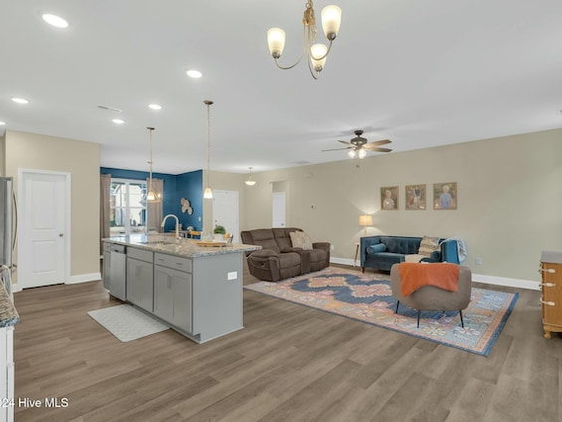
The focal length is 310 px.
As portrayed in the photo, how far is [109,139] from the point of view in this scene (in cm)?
592

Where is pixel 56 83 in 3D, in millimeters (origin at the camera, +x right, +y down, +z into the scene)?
(-2401, -1369, 3397)

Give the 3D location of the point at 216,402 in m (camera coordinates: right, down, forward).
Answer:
(-0.44, 1.33, 2.15)

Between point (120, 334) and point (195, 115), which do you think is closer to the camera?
point (120, 334)

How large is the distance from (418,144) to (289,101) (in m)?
3.42

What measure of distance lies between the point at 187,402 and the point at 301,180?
7.09 metres

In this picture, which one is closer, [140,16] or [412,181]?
[140,16]

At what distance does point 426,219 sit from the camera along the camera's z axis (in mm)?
6260

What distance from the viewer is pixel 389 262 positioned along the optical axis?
19.7 ft

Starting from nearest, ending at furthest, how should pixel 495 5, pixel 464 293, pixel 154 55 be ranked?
pixel 495 5
pixel 154 55
pixel 464 293

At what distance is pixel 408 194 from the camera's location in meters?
6.50

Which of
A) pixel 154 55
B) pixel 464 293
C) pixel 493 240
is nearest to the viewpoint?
pixel 154 55

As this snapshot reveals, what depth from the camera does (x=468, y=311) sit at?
388 cm

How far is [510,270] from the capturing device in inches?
206

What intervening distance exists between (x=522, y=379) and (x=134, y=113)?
5.18 metres

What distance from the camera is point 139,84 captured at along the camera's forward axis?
3.40 metres

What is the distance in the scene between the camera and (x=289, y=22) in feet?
7.44

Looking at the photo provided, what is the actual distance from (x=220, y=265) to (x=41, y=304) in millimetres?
3064

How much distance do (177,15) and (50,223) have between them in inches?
200

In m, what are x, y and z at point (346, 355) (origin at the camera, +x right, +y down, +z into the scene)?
(0.60, 1.33, 2.80)

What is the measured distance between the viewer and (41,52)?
2766 millimetres

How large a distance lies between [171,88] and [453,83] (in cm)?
309

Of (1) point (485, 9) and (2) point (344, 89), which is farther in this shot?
(2) point (344, 89)
